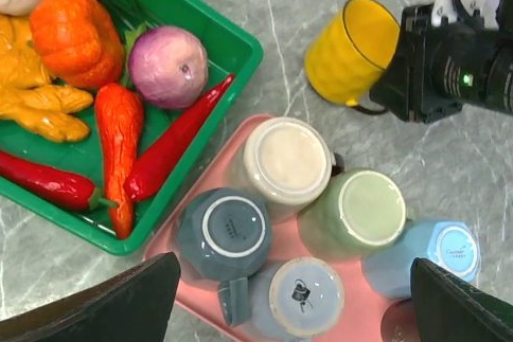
Prompt: distance gripper fingertips→the light blue ceramic mug at 443,241? I need it in centimetres. Answer in a sentence.
Response: Measured from the fingertips, the light blue ceramic mug at 443,241 is 26.7 cm away.

Prompt: Does reaching the yellow mug at 351,53 mean moving the hand left or right? Answer in a sentence.
Response: To reach the yellow mug at 351,53, the hand has to go right.

